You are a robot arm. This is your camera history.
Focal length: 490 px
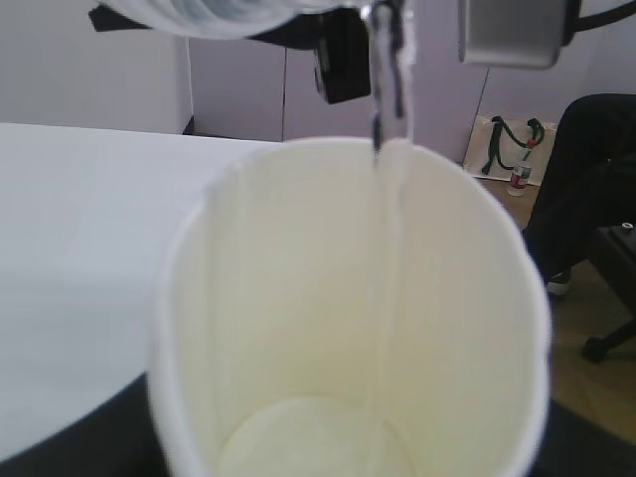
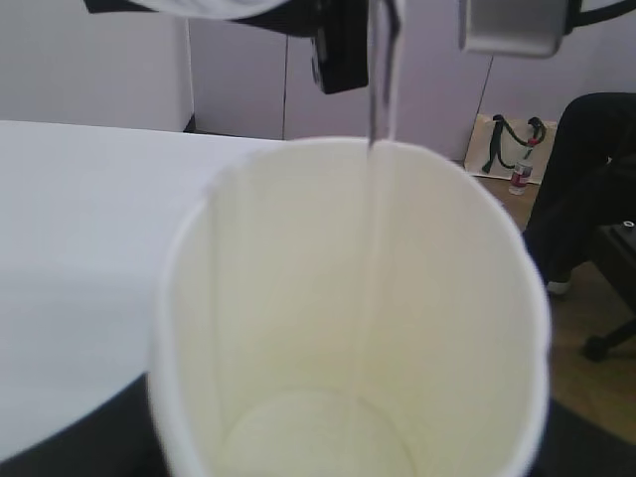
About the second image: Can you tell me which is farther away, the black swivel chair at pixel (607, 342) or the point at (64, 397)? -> the black swivel chair at pixel (607, 342)
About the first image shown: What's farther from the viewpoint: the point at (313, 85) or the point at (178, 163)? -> the point at (313, 85)
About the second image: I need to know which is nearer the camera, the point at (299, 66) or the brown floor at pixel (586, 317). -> the brown floor at pixel (586, 317)
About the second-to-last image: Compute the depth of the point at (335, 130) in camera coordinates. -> 2.05 m
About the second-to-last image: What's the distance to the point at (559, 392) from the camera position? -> 1.19 m
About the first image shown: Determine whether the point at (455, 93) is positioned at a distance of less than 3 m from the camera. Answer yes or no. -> yes
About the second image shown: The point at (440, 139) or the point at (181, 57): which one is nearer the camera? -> the point at (181, 57)
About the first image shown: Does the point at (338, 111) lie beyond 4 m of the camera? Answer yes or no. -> no
